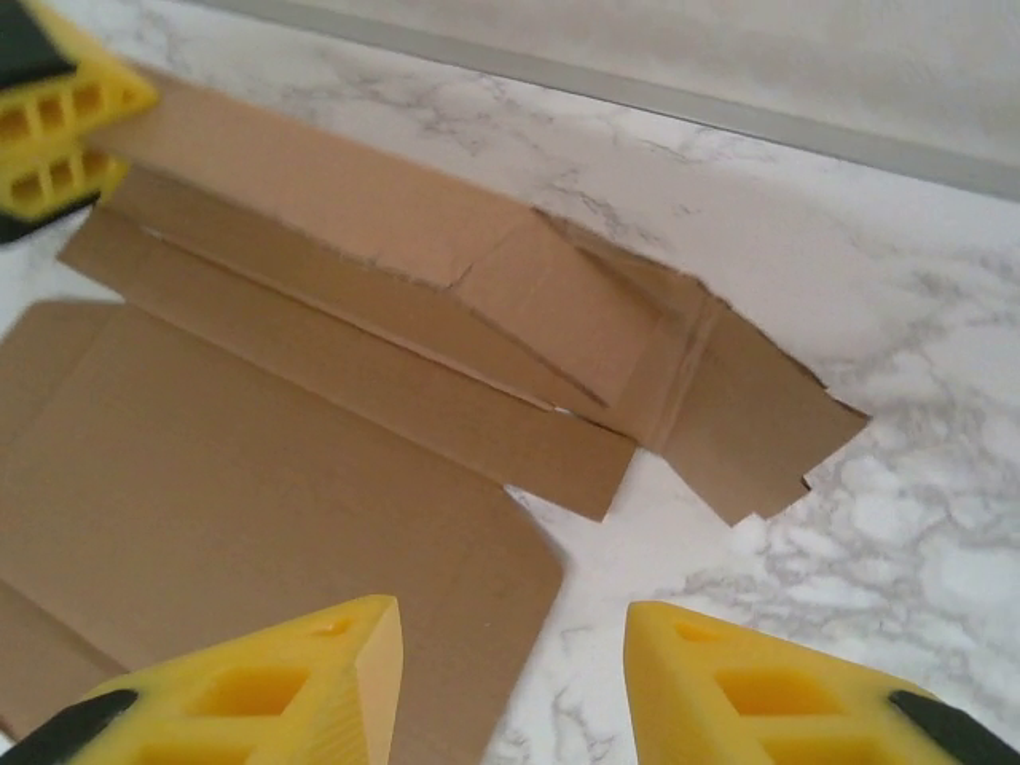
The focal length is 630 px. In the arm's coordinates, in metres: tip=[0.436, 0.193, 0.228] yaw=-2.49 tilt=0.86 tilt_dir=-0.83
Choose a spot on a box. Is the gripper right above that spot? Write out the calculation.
Box: pixel (359, 341)
Where the gripper would land: (562, 658)
Offset right in the picture ≈ -0.111 m
Offset up in the picture ≈ 0.165 m
Picture right, in the arm's axes = (cos(yaw), sin(yaw)) = (cos(-2.49), sin(-2.49)) = (-0.795, -0.606)
Picture up, in the arm's axes = (-sin(yaw), cos(yaw)) = (0.606, -0.795)
Move = offset right · picture right + offset up · picture up = -0.111 · (-0.795, -0.606) + 0.165 · (0.606, -0.795) = (0.188, -0.064) m
Goal = tip + move = (0.436, 0.193) + (0.188, -0.064) = (0.624, 0.129) m
Length of the move = √(0.188² + (-0.064)²) = 0.199 m
Lined up (within 0.02 m)? 0.199 ≥ 0.02, so no
